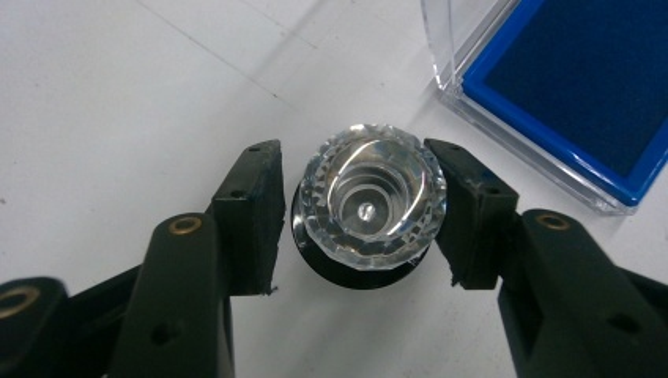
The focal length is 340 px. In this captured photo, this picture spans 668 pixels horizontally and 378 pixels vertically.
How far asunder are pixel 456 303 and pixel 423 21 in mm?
129

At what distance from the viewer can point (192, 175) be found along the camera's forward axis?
15.1cm

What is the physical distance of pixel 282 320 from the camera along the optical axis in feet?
0.459

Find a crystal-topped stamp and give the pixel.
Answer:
[367, 207]

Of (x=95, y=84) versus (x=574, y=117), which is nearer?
(x=574, y=117)

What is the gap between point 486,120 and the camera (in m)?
0.149

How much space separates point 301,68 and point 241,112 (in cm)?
3.4

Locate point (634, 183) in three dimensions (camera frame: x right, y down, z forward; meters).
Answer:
(0.116, -0.002, 0.131)

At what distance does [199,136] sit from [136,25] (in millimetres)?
66

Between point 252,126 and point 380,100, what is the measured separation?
0.059 metres

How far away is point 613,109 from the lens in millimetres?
137

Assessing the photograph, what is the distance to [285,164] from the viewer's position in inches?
5.96

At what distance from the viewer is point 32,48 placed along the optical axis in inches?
6.45

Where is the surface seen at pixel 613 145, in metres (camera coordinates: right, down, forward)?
(0.110, -0.017, 0.134)

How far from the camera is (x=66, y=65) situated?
0.531ft

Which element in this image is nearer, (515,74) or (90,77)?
(515,74)

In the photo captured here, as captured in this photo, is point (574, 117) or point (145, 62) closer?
point (574, 117)

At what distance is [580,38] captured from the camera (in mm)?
142
